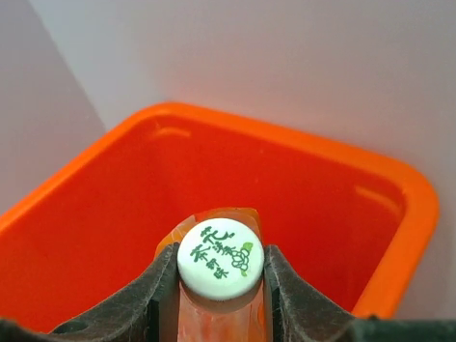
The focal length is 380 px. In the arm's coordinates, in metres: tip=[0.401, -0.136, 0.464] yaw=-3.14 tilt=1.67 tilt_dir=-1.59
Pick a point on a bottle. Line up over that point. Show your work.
Bottle: at (221, 337)
Spot straight below the gripper: (227, 255)
Error right in the picture ≈ -0.012 m
Error up in the picture ≈ -0.016 m
Picture right, in the arm's axes = (cos(yaw), sin(yaw)) = (cos(-3.14), sin(-3.14)) = (-1.000, -0.002)
Picture up, in the arm's axes = (-sin(yaw), cos(yaw)) = (0.002, -1.000)
Move = error right × picture right + error up × picture up = -0.012 × (-1.000, -0.002) + (-0.016) × (0.002, -1.000) = (0.012, 0.016) m
New position = tip + move = (0.401, -0.136) + (0.012, 0.016) = (0.413, -0.120) m
Distance to move = √(0.012² + 0.016²) = 0.02000 m
Lined up to begin with (within 0.02 m)? 0.02000 ≥ 0.02, so no
